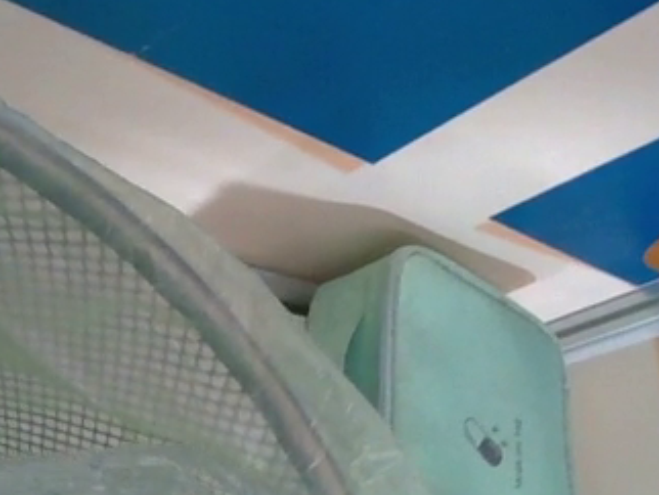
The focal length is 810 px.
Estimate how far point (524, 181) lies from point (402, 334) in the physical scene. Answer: 13.2 cm.
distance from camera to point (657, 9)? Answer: 38.7 cm.
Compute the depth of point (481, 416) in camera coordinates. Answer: 54.9 cm.
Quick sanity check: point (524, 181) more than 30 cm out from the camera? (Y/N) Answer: Y.
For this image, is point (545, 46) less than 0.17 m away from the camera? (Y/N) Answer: N.
